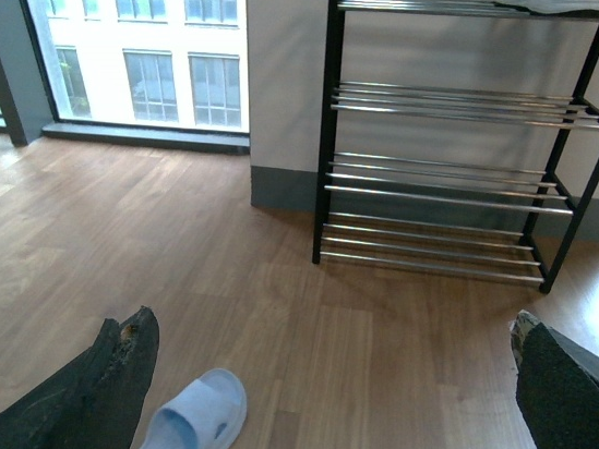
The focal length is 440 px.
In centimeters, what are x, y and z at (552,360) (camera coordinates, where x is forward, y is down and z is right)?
(8.4, 2.6, 4.9)

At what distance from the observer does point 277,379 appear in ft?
2.28

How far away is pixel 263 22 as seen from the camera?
0.95 m

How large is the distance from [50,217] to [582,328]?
1229 mm

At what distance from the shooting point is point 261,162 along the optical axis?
113.6cm

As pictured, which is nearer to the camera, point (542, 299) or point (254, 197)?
point (542, 299)

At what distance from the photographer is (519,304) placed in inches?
33.45

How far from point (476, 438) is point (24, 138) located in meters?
1.68

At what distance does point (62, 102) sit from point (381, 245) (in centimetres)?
141.9

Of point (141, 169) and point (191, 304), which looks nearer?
point (191, 304)

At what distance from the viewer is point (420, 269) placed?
93.4cm

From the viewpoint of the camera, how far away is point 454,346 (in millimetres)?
761

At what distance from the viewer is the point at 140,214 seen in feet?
3.72

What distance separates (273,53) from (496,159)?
579 mm

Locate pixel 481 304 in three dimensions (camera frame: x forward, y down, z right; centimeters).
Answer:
(84.8, 15.6, 35.4)

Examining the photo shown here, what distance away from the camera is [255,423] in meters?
0.63

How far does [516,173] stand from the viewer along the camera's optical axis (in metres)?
1.04

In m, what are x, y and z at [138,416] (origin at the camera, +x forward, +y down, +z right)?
(0.088, 0.040, -0.033)

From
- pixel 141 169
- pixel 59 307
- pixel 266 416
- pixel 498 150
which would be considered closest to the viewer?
pixel 266 416

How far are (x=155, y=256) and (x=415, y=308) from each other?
56.7cm

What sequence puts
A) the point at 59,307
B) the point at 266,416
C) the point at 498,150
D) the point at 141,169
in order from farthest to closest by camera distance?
the point at 141,169 > the point at 498,150 > the point at 59,307 > the point at 266,416

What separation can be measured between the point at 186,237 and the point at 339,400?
558 millimetres

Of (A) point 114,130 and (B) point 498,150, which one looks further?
(A) point 114,130
